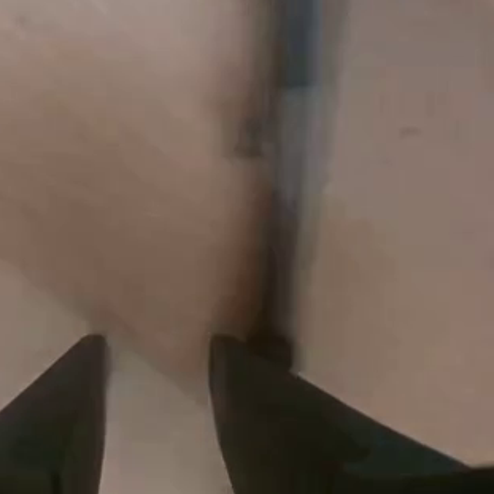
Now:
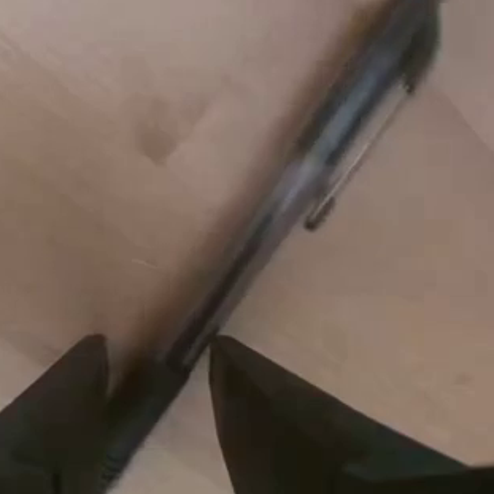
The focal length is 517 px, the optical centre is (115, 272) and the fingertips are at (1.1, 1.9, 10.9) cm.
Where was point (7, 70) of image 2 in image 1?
[77, 33]
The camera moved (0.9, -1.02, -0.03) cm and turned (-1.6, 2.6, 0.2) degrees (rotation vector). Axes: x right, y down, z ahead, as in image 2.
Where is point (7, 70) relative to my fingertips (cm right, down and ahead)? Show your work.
Same point in image 1: (77, 33)
Lens distortion: small
Corrected for the turn = (77, 33) rotated by (1.6, -2.6, -0.2) degrees = (52, 14)
Shift in y = 14 - 70 = -56 px
Pixels from centre = 14 - 272 = -258 px
Depth = (focal length × move down - pixels from centre × move ahead) / shift = (517 × (-1.02) - (-258) × (-0.03)) / (-56) = (-527.34 - 7.74) / (-56) = -535.08 / (-56) = 9.6 cm
Right of the camera = (x - centre x) × depth / focal length = (7 - 115) × 9.6 / 517 = -2.0 cm
Down from the camera = (y - centre y) × depth / focal length = (70 - 272) × 9.6 / 517 = -3.8 cm
From the fingertips = (right, down, depth) - fingertips = (-2.0, -3.8, 9.6) - (1.1, 1.9, 10.9) = (-3.1, -5.7, -1.3) cm
If I closed now, would that point be between the fingertips? no
